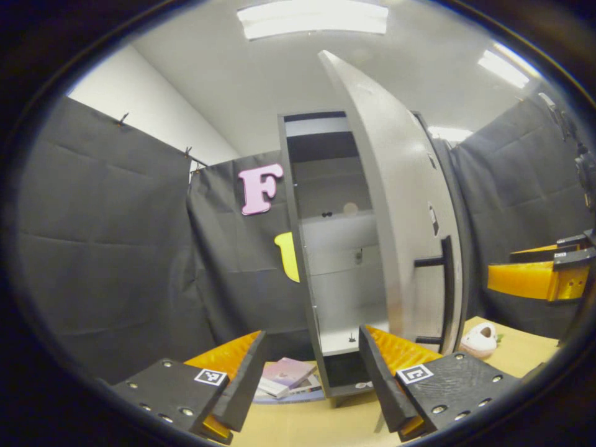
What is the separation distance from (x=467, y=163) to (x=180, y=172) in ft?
5.818

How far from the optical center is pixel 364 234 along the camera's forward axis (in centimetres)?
70.1

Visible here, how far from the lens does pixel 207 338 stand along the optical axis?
91.2 cm

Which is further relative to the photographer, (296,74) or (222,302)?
(296,74)

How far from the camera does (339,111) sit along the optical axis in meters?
0.474

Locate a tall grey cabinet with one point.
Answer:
(307, 249)

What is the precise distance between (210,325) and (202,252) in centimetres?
51.8

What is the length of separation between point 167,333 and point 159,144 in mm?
1275

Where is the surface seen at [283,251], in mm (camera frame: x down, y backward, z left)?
(175, -1095, 82)

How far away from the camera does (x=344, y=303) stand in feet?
2.207

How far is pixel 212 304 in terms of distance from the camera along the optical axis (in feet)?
3.356

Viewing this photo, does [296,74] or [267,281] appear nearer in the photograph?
[267,281]

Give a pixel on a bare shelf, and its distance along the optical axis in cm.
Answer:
[344,338], 45.3 cm

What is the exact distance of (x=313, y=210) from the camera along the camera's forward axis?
721mm

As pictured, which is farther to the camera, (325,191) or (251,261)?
(251,261)

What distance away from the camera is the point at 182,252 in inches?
41.04

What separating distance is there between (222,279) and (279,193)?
0.680 meters

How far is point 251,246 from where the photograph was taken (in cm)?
112.1

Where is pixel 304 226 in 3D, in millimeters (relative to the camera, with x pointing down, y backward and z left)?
(12, -715, -23)
